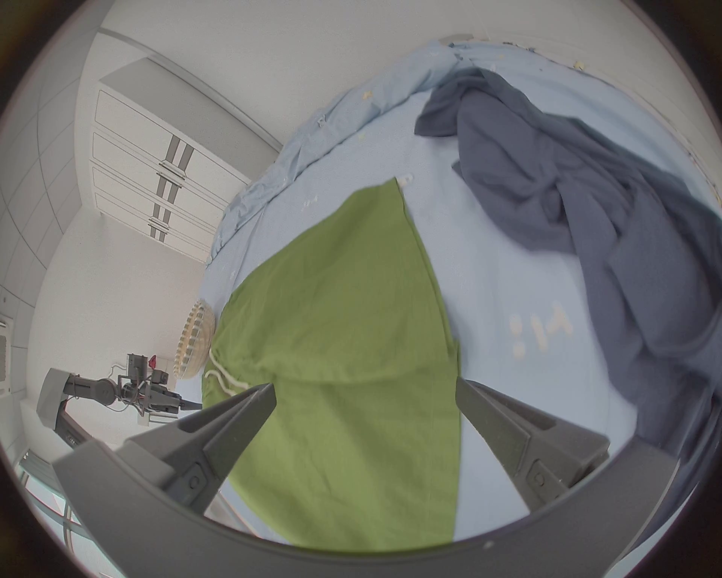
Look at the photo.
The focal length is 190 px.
the spot at pixel column 191, row 226 z distance from camera (meters): 1.446
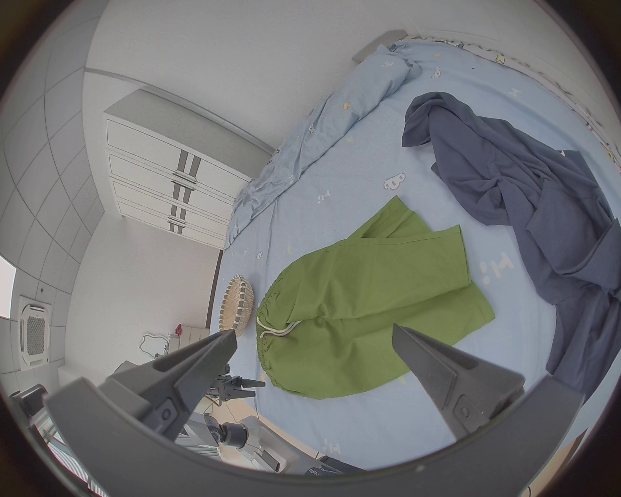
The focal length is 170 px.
the spot at pixel column 265, row 399 z distance from camera (meters): 0.400
